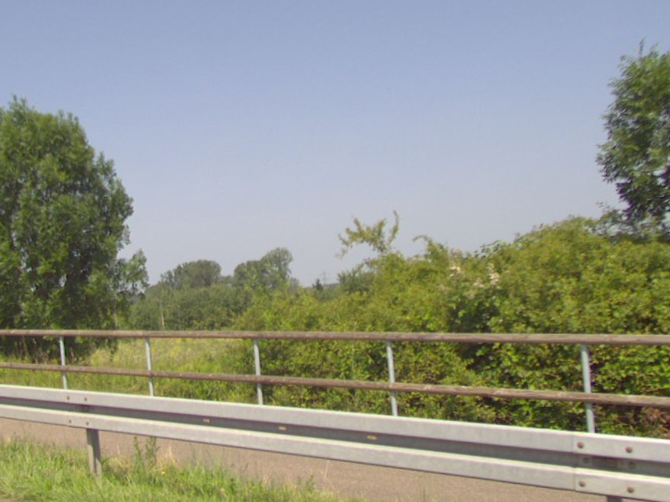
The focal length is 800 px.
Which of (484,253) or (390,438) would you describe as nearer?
(390,438)

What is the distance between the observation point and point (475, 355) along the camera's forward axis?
33.1 feet

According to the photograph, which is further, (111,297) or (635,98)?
(111,297)

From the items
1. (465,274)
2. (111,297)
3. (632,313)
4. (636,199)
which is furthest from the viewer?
(111,297)

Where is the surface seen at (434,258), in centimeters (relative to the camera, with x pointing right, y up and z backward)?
(138, -13, -1224)

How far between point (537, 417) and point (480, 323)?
4.02 ft

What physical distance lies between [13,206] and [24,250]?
2345mm

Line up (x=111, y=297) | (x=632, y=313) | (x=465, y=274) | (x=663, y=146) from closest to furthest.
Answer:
1. (x=632, y=313)
2. (x=663, y=146)
3. (x=465, y=274)
4. (x=111, y=297)

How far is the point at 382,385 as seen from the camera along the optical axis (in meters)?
10.8

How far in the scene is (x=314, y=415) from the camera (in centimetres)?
1090

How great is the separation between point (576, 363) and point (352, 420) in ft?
8.82

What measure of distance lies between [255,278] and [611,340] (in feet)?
16.8

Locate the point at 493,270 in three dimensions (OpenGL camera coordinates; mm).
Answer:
(1849, -237, -10263)

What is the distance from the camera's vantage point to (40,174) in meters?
16.1

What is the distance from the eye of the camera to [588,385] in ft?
30.1

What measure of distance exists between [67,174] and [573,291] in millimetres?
11662

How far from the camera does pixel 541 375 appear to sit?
9.48m

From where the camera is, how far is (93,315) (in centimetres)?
1752

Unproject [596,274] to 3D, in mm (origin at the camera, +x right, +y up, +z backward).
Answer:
(2727, -260, -9352)

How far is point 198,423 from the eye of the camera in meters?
10.7

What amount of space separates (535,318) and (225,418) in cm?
424

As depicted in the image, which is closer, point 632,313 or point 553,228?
point 632,313

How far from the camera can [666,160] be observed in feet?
31.2
